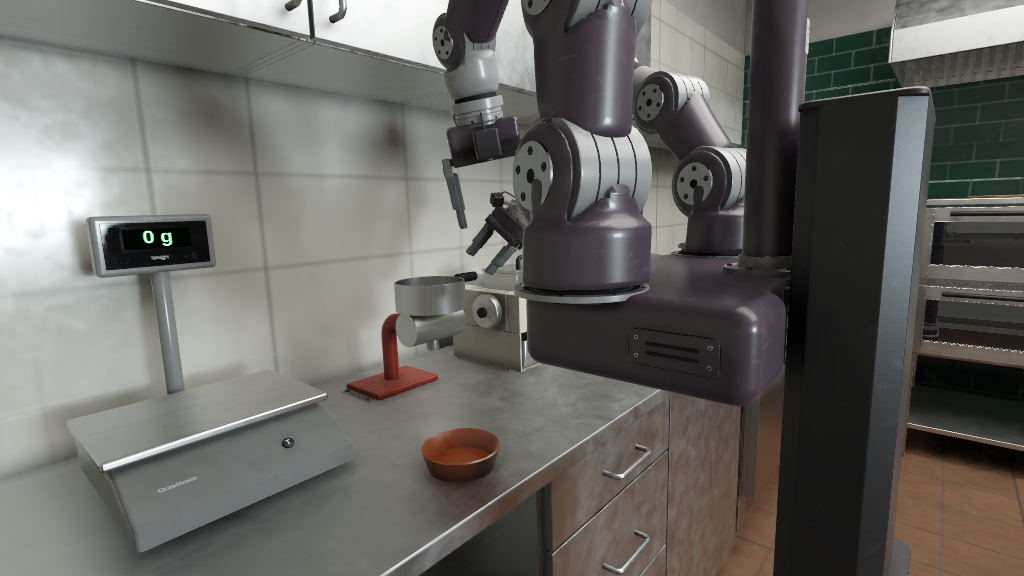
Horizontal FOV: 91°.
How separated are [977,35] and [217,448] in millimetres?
3032

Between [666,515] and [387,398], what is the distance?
2.518 ft

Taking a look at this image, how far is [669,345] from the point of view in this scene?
0.405m

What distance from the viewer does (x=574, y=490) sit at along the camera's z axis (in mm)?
934

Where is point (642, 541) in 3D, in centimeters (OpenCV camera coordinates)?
(30.7, 59.7, 118.8)

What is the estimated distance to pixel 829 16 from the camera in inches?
123.18

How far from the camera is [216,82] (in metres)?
1.020

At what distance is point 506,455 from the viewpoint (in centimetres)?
85.8

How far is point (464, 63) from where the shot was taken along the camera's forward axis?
61.9 centimetres

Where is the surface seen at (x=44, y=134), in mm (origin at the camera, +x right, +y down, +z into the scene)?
(-772, -253, 834)

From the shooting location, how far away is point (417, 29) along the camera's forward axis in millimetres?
994

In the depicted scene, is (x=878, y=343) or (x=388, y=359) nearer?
(x=878, y=343)

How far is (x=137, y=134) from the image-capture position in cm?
92.8

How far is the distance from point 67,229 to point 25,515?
45.4 centimetres

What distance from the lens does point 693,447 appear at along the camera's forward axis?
4.593 feet

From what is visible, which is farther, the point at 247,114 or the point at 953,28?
the point at 953,28

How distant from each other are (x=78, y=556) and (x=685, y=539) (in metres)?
1.341

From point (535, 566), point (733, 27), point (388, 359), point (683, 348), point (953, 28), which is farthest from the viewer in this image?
point (733, 27)

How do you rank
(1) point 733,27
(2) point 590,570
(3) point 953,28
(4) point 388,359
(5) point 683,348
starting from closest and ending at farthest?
(5) point 683,348 < (2) point 590,570 < (4) point 388,359 < (3) point 953,28 < (1) point 733,27

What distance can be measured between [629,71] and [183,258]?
85.0cm

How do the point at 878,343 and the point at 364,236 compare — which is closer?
the point at 878,343

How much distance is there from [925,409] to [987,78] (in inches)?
70.81

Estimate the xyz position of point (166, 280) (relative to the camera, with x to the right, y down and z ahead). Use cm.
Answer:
(-61.3, -1.3, 89.5)
